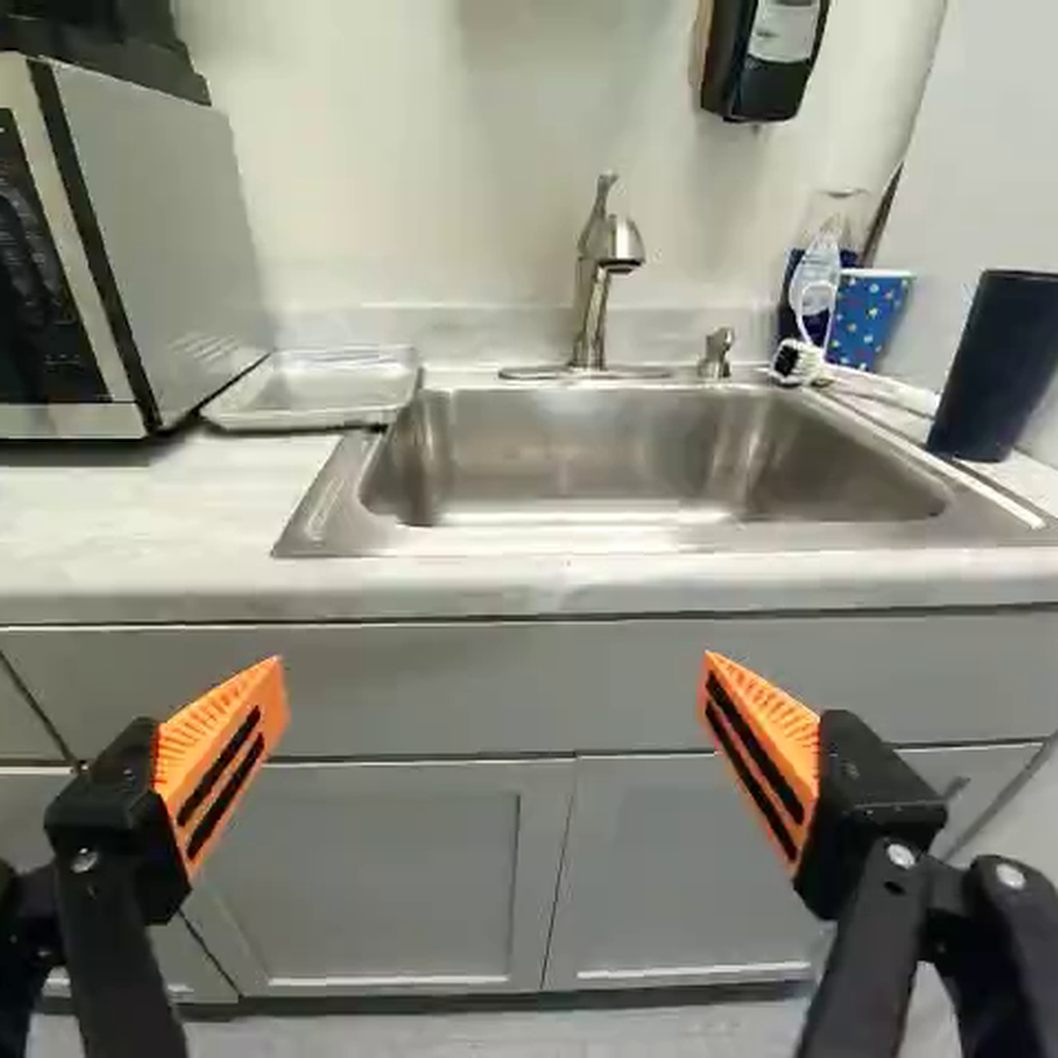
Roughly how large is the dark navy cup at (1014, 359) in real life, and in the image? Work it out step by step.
Physical span: about 16.8 cm
Edges: (981, 461), (1043, 275)
Apparent span = sqrt((1043 - 981)^2 + (461 - 275)^2) = 196 px
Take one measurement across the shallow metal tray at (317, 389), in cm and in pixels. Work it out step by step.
Physical span: about 24.4 cm
Edges: (222, 394), (416, 385)
Apparent span = sqrt((416 - 222)^2 + (394 - 385)^2) = 194 px
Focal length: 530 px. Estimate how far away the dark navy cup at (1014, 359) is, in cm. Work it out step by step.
Depth = focal length * physical span / apparent span = 530 * 16.8 / 196 = 45.4 cm
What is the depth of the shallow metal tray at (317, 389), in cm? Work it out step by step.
Depth = focal length * physical span / apparent span = 530 * 24.4 / 194 = 66.7 cm
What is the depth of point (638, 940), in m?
0.691
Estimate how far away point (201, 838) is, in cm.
13.0
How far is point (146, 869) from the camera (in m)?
0.111
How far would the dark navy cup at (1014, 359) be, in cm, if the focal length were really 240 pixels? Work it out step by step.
Depth = focal length * physical span / apparent span = 240 * 16.8 / 196 = 20.6 cm
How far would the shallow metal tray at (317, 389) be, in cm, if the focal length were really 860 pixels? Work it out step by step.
Depth = focal length * physical span / apparent span = 860 * 24.4 / 194 = 108.2 cm
